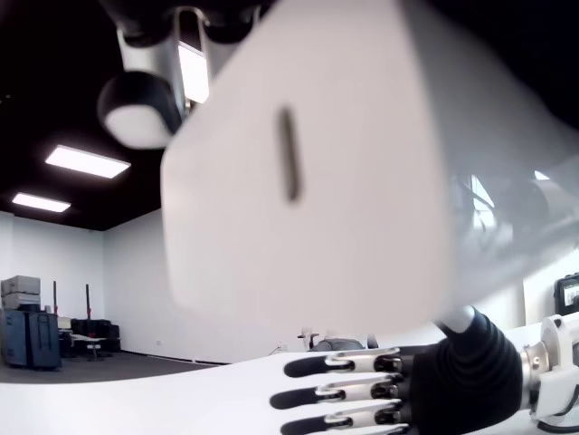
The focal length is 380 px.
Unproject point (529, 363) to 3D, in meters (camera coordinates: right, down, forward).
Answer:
(0.119, 0.069, 0.144)

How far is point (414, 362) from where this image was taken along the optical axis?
17.1cm

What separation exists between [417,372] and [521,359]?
2.20 inches

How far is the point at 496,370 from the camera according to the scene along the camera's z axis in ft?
0.464

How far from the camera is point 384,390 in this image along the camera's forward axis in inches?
6.87

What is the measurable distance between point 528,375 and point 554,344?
0.020 m

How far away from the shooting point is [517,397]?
0.140 m

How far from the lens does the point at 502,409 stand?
141 mm

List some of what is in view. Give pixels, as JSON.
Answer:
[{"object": "white charger", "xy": [308, 172]}]

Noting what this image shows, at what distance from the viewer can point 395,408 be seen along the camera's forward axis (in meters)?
0.172

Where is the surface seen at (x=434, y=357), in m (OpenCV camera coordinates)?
(0.071, 0.065, 0.165)

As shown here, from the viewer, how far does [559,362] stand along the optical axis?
0.128m

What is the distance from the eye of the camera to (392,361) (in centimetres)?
17.8

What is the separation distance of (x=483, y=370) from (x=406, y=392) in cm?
4.4
